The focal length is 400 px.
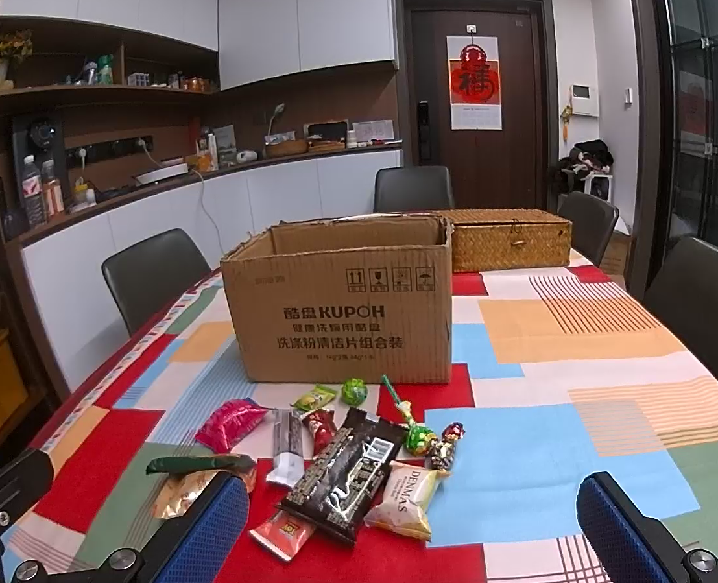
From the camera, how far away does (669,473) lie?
0.232 meters

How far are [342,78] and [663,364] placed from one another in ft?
7.874

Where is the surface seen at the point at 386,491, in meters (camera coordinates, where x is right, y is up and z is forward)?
(0.017, -0.137, 0.250)

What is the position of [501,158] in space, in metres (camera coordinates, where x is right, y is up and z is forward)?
(0.913, 0.921, 2.467)

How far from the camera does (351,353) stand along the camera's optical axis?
0.408 metres

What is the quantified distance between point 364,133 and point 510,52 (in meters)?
1.138

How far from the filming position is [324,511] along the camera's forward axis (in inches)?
9.55

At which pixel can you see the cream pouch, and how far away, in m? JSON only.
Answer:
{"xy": [407, 499], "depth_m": 0.236}

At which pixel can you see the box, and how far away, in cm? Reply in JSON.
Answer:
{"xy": [342, 311], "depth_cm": 38.9}

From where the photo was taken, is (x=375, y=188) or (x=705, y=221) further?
(x=375, y=188)

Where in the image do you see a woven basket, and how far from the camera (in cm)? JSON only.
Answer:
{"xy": [508, 240], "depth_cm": 71.2}

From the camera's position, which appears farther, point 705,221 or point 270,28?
point 270,28

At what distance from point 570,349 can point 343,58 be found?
206.2 centimetres

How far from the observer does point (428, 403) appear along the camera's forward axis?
0.378 meters

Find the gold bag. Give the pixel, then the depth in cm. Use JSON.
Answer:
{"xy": [179, 493], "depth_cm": 25.3}

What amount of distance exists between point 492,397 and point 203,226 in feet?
5.639

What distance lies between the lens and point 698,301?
0.493 metres

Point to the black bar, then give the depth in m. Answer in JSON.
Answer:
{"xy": [348, 480], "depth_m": 0.269}

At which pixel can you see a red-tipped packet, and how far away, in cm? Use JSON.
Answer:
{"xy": [283, 536], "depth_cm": 23.9}

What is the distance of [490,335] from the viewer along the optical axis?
49.2cm

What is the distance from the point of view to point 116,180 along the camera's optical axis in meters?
1.675

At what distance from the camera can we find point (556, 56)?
1.984 metres

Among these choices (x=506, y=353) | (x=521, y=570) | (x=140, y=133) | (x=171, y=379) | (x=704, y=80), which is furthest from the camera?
(x=140, y=133)
